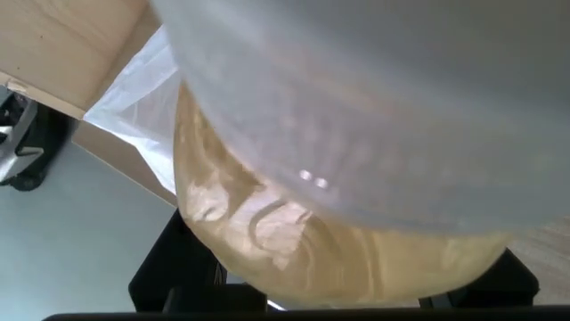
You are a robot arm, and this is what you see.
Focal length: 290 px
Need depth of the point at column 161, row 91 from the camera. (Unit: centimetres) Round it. About 31 centimetres.
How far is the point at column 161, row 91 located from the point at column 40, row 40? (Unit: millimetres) I get 371 millimetres.
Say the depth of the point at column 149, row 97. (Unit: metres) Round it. It's about 0.31 metres away.
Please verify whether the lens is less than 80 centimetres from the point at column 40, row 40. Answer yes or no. Yes.
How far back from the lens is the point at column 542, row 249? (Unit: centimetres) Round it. Depth: 25 centimetres.
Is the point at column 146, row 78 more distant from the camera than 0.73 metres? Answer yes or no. No.
